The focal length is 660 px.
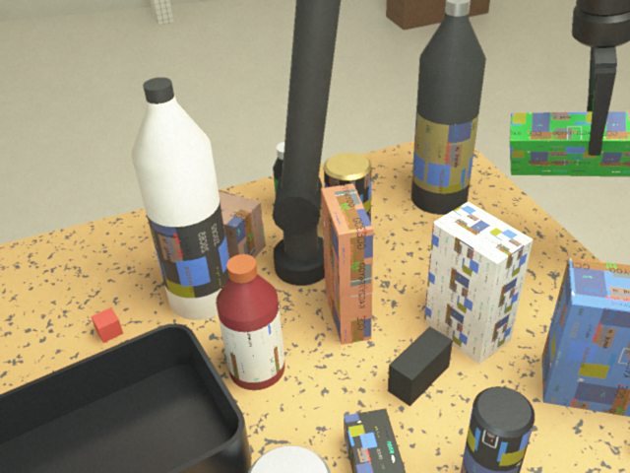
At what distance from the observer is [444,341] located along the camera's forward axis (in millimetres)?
745

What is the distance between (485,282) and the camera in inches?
27.57

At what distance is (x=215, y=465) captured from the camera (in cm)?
63.2

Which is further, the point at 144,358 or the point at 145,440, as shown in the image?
the point at 144,358

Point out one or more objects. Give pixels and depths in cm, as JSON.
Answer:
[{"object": "bottle", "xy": [181, 203], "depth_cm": 73.3}, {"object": "box", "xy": [347, 262], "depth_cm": 72.4}]

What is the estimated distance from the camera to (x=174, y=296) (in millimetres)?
834

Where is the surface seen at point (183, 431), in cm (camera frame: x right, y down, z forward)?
(-14.4, 21.3, 71.9)

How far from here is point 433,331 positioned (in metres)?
0.757

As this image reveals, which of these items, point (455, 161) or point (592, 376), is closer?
point (592, 376)

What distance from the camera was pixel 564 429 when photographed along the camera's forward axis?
0.705 m

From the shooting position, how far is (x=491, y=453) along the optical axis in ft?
1.877

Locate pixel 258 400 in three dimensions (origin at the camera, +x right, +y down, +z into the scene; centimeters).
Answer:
(-6.5, 18.7, 75.0)

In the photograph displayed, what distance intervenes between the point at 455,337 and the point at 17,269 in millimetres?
619

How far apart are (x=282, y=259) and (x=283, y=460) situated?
30.0 centimetres

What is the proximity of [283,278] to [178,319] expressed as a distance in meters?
0.149

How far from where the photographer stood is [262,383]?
75.5cm

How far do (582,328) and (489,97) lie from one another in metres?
2.116

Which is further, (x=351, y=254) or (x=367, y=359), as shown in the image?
(x=367, y=359)
